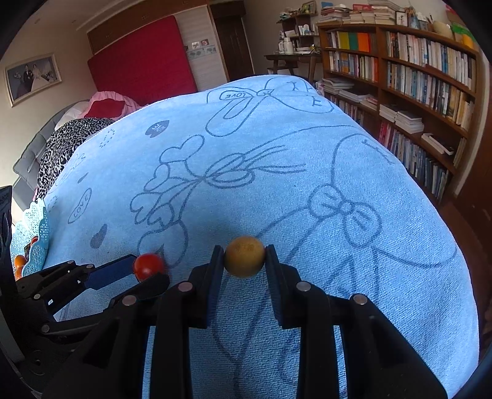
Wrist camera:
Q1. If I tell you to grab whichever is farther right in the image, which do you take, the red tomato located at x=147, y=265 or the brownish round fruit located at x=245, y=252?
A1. the brownish round fruit

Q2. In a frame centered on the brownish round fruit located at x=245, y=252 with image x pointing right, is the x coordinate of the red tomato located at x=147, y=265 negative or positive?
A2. negative

